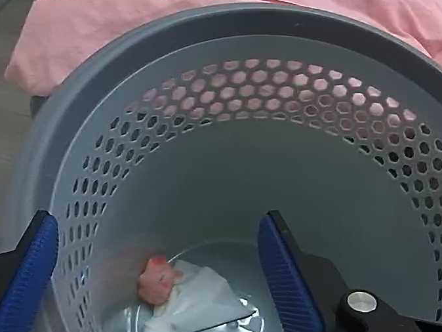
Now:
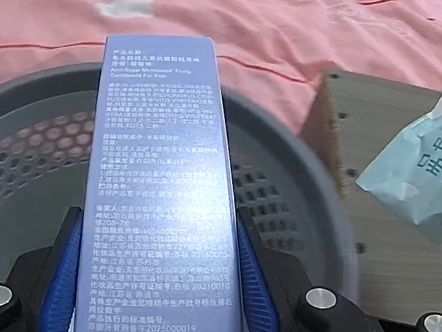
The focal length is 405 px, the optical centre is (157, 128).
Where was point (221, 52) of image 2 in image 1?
[355, 17]
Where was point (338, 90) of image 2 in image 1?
out of view
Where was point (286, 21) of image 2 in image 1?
out of view
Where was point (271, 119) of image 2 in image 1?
out of view
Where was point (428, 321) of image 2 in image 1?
on the gripper
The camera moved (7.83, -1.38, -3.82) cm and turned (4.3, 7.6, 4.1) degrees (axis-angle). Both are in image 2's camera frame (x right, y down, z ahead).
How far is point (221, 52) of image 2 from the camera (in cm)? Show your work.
Match in image 1: (355, 17)
Lens distortion: too large to triangulate
Estimated depth ≈ 47.5 cm
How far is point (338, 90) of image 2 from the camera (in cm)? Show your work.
Match in image 1: out of view, so can't triangulate
Estimated depth ≈ 31.5 cm
